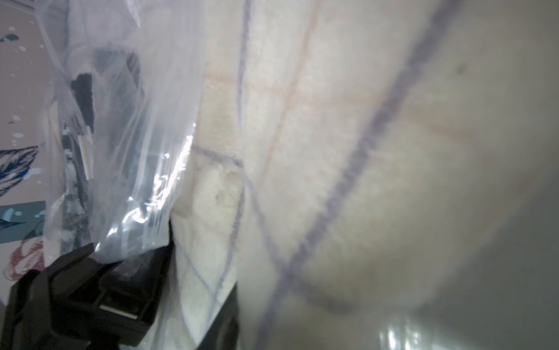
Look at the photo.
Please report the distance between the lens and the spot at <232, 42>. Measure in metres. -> About 0.097 metres.
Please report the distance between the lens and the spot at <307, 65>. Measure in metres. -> About 0.070 metres.
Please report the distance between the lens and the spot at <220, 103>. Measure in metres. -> About 0.100 metres.
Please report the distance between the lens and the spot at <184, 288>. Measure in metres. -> About 0.132 metres.
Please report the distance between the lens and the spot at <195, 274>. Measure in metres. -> About 0.124 metres.
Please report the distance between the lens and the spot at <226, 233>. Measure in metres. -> About 0.106 metres.
